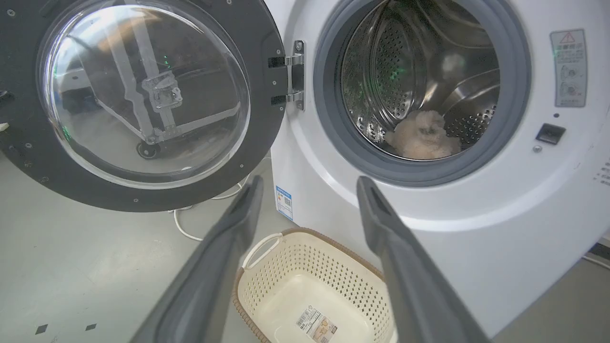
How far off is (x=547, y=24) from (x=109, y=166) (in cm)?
61.6

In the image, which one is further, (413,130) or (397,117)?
(397,117)

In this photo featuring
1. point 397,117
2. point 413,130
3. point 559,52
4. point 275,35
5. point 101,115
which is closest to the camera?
point 559,52

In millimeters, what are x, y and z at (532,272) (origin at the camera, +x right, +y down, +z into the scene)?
(342, 129, 341)

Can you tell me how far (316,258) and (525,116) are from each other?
1.591 ft

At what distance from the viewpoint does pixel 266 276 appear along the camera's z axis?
22.02 inches

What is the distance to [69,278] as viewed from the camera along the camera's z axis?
63.5 centimetres

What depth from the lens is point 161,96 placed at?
35.0cm

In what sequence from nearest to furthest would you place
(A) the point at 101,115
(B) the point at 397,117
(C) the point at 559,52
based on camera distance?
1. (C) the point at 559,52
2. (A) the point at 101,115
3. (B) the point at 397,117

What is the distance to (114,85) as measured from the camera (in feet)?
1.050

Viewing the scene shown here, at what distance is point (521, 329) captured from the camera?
0.498 m

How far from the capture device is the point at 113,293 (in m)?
0.604

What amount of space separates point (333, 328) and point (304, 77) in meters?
0.560

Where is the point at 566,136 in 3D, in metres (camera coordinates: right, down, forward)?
(0.308, -0.061, 0.263)

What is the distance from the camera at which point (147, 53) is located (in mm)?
319

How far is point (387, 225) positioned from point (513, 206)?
0.346m

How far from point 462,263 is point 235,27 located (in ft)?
1.849

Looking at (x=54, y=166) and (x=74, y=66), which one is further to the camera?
(x=54, y=166)

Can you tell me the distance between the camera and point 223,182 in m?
0.497

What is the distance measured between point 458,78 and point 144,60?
2.316 feet

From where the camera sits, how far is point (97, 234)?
771mm

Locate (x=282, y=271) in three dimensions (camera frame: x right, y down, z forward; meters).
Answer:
(-0.063, 0.216, 0.604)

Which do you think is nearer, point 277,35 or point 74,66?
point 74,66
